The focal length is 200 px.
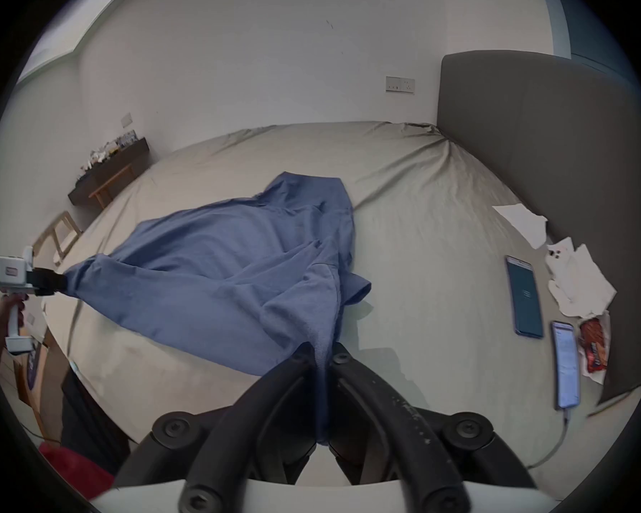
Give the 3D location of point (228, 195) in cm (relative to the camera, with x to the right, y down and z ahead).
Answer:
(-26.1, -17.2, 52.4)

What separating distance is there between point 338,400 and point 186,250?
37.4cm

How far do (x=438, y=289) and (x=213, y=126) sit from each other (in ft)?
5.278

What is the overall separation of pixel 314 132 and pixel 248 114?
1.867ft

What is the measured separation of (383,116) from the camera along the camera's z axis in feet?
3.367

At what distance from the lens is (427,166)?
21.82 inches

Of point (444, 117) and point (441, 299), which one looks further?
point (444, 117)

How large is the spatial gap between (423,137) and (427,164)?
0.392 metres

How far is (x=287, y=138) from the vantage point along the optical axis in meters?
0.867

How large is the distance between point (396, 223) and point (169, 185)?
89.0 centimetres

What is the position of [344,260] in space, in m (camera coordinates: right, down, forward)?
(0.036, 0.006, 0.310)

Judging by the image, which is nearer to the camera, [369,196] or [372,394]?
[372,394]

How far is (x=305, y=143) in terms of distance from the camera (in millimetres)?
780

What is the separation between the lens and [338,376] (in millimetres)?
77

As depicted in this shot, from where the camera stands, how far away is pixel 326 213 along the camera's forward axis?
386mm

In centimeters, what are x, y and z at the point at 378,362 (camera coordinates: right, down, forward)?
(6.9, 12.8, 22.0)

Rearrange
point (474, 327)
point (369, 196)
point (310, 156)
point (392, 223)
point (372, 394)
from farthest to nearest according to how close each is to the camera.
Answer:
point (310, 156)
point (369, 196)
point (392, 223)
point (474, 327)
point (372, 394)

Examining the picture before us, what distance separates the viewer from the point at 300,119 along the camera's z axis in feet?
3.616

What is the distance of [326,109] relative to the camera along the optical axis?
1.037 metres

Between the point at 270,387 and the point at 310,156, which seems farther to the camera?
the point at 310,156

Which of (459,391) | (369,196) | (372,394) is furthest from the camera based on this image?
(369,196)

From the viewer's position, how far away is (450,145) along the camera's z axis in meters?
0.731

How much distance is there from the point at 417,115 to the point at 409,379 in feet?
4.515
